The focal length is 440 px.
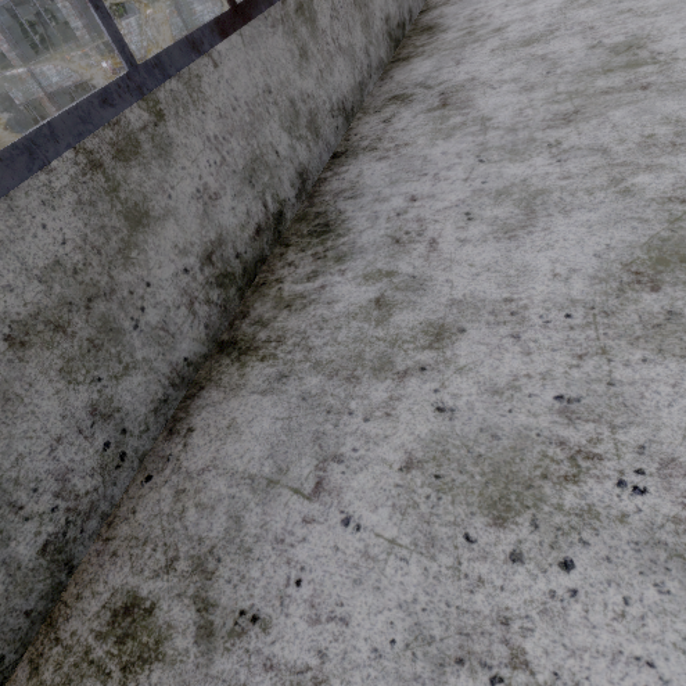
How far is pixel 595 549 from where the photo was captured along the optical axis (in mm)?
895

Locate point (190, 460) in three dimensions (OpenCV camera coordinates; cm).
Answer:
(-46, 35, 134)

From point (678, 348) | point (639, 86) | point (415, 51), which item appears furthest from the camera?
point (415, 51)

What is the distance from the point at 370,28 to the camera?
122 inches

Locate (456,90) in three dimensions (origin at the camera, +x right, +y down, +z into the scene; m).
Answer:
(0.69, -1.55, 2.62)

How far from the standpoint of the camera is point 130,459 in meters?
1.36

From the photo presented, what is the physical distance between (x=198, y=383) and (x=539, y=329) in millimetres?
1118

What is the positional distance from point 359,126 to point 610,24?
1.60m

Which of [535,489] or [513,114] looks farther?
[513,114]

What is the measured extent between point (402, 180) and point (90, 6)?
53.9 inches

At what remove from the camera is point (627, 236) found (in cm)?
140

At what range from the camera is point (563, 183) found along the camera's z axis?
1.68 meters

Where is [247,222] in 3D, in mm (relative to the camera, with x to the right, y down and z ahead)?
(-410, -519, 1841)

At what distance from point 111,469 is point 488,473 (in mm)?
1037

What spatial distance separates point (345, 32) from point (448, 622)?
3.12 m

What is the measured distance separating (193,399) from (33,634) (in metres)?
0.70

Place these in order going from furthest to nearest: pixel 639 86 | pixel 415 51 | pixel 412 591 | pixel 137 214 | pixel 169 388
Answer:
pixel 415 51 > pixel 639 86 > pixel 169 388 > pixel 137 214 > pixel 412 591

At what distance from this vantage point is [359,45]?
292 cm

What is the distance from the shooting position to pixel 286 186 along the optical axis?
83.1 inches

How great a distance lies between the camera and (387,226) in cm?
186

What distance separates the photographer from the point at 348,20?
2744mm

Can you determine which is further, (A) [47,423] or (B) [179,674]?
(A) [47,423]

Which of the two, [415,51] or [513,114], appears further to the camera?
[415,51]
